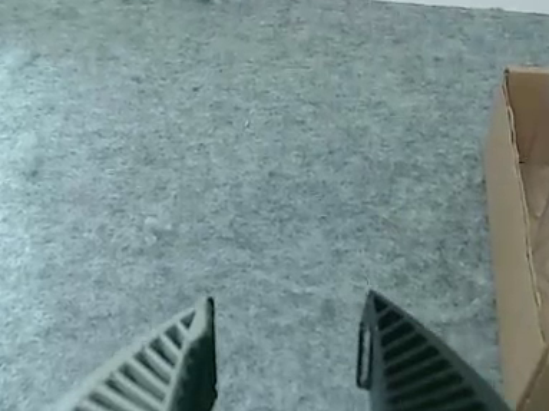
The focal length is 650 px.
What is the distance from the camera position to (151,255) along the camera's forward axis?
0.28 m

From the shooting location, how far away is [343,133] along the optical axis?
34.0 centimetres

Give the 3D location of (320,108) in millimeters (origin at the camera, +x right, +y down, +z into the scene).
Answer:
(25, -54, 357)

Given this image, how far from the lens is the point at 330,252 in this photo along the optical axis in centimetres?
27.9

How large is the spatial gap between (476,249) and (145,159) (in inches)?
6.59

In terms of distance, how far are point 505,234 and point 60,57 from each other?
0.950ft

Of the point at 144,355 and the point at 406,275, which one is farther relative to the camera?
the point at 406,275

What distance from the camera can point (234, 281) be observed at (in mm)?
269

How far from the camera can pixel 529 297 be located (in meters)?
0.20

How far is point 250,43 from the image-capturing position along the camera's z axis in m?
0.41

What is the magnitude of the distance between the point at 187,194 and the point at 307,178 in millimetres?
59

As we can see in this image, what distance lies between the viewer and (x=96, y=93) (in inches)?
14.74

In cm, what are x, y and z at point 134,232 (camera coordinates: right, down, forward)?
(-6.3, 1.2, 29.3)

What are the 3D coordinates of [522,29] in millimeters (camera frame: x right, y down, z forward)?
(159, -113, 413)

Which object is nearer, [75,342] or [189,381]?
[189,381]

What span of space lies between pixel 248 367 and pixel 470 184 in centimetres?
14.3

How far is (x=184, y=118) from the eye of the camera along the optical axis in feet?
1.17

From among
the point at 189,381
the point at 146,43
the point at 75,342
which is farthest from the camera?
the point at 146,43

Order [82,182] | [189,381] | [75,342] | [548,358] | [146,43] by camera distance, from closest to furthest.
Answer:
[189,381], [548,358], [75,342], [82,182], [146,43]

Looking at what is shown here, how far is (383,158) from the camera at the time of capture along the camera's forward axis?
1.064ft

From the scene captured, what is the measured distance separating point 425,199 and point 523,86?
0.07 metres

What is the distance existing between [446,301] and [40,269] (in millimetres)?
171

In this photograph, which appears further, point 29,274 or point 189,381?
point 29,274
